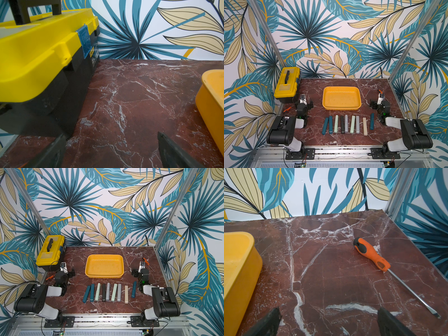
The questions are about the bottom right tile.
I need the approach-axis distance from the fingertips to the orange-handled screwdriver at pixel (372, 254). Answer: Looks like 14.6 centimetres.
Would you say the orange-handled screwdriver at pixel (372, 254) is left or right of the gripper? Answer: The orange-handled screwdriver at pixel (372, 254)? right.
